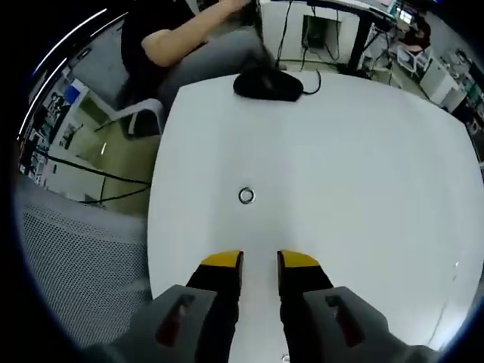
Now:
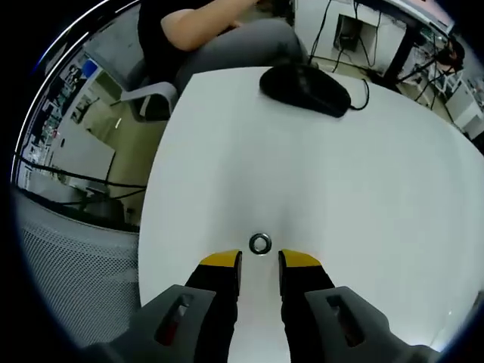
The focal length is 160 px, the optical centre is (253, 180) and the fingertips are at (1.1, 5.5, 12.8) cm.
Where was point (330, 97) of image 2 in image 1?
[286, 88]
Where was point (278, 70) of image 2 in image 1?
[247, 75]
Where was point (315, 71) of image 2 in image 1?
[275, 71]
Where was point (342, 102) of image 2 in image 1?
[296, 89]
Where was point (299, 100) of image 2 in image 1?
[265, 95]
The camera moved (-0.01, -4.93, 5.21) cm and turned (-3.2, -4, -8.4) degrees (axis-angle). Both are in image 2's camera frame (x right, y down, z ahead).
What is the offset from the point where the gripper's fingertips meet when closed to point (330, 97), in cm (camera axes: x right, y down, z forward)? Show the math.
Same point in image 1: (286, 88)
Lens distortion: too large to triangulate
Depth ≈ 14.7 cm
Right of the camera ≈ 8.7 cm
Down from the camera ≈ -9.3 cm
Offset = (right, down, depth) - fingertips = (8.7, -9.3, 14.7) - (1.1, 5.5, 12.8) = (7.6, -14.8, 1.9) cm
Between the fingers? no
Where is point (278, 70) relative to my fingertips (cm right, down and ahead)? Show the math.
Same point in image 1: (247, 75)
Lens distortion: too large to triangulate
Depth ≈ 15.4 cm
Right of the camera ≈ 2.9 cm
Down from the camera ≈ -12.9 cm
Offset = (right, down, depth) - fingertips = (2.9, -12.9, 15.4) - (1.1, 5.5, 12.8) = (1.8, -18.4, 2.6) cm
Between the fingers? no
